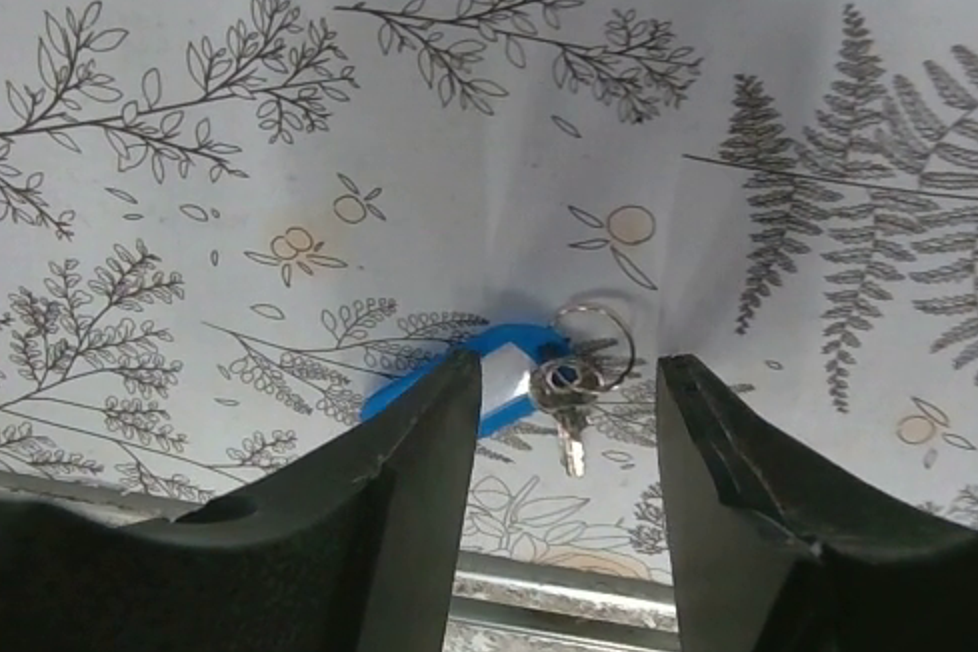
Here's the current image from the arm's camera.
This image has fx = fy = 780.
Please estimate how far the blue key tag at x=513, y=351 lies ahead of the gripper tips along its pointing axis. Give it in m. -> 0.006
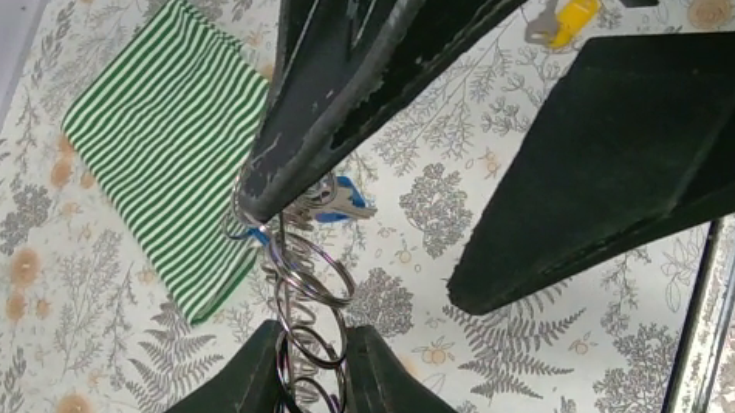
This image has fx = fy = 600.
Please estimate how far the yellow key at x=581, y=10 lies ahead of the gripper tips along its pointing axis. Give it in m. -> 0.355
